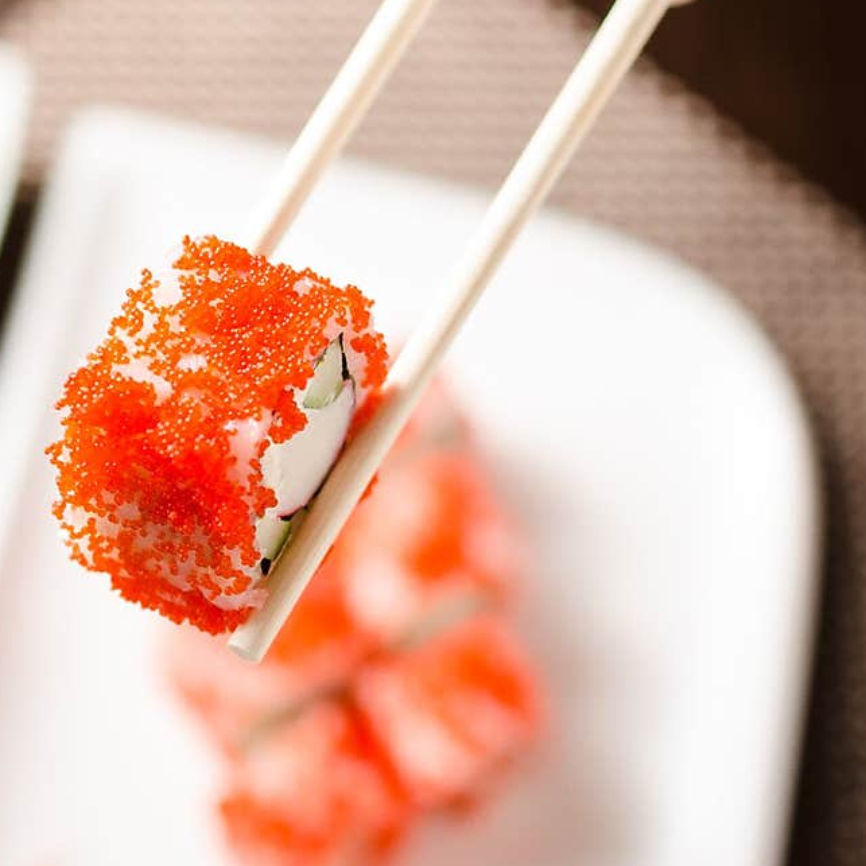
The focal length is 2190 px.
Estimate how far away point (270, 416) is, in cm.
24.0
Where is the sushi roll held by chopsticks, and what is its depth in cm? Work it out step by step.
Location: (212, 426)
Endpoints: (124, 595), (291, 268)
Apparent size = sqrt((291 - 124)^2 + (595 - 268)^2) = 367 px
True size: about 4.0 cm
Distance = focal length * true size / apparent size = 2190 * 4.0 / 367 = 23.9 cm
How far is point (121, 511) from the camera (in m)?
0.237
